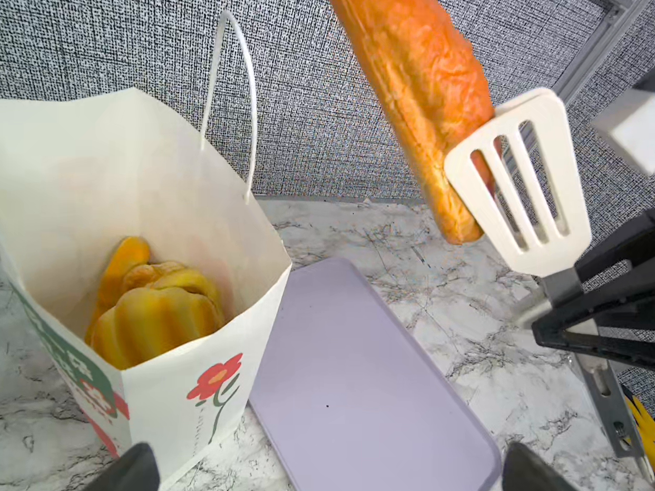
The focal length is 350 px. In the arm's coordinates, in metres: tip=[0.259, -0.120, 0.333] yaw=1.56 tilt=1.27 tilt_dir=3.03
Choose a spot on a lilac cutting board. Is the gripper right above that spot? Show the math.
Lilac cutting board: pixel (352, 401)
Spot straight below the gripper: below the image
Gap right in the image ≈ 0.148 m
Gap up in the image ≈ 0.177 m
Image right, in the arm's axes = (cos(yaw), sin(yaw)) = (cos(1.56), sin(1.56)) = (0.011, 1.000)
Image up, in the arm's axes = (-sin(yaw), cos(yaw)) = (-1.000, 0.011)
Move = gap right × image right + gap up × image up = 0.148 × (0.011, 1.000) + 0.177 × (-1.000, 0.011) = (-0.175, 0.150) m
New position = tip + move = (0.259, -0.120) + (-0.175, 0.150) = (0.084, 0.030) m
Distance to move = √((-0.175)² + 0.150²) = 0.230 m
Lined up (within 0.02 m)? 0.230 ≥ 0.02, so no
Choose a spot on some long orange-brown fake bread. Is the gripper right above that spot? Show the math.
Long orange-brown fake bread: pixel (407, 75)
Spot straight below the gripper: below the image
Gap right in the image ≈ 0.020 m
Gap up in the image ≈ 0.132 m
Image right, in the arm's axes = (cos(yaw), sin(yaw)) = (cos(1.56), sin(1.56)) = (0.011, 1.000)
Image up, in the arm's axes = (-sin(yaw), cos(yaw)) = (-1.000, 0.011)
Move = gap right × image right + gap up × image up = 0.020 × (0.011, 1.000) + 0.132 × (-1.000, 0.011) = (-0.132, 0.021) m
New position = tip + move = (0.259, -0.120) + (-0.132, 0.021) = (0.127, -0.099) m
Distance to move = √((-0.132)² + 0.021²) = 0.134 m
Lined up (within 0.02 m)? 0.134 ≥ 0.02, so no
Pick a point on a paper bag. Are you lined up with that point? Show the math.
Paper bag: pixel (68, 173)
Spot straight below the gripper: below the image
Gap right in the image ≈ -0.179 m
Gap up in the image ≈ 0.222 m
Image right, in the arm's axes = (cos(yaw), sin(yaw)) = (cos(1.56), sin(1.56)) = (0.011, 1.000)
Image up, in the arm's axes = (-sin(yaw), cos(yaw)) = (-1.000, 0.011)
Move = gap right × image right + gap up × image up = -0.179 × (0.011, 1.000) + 0.222 × (-1.000, 0.011) = (-0.224, -0.177) m
New position = tip + move = (0.259, -0.120) + (-0.224, -0.177) = (0.035, -0.297) m
Distance to move = √((-0.224)² + (-0.177)²) = 0.285 m
Lined up (within 0.02 m)? 0.285 ≥ 0.02, so no
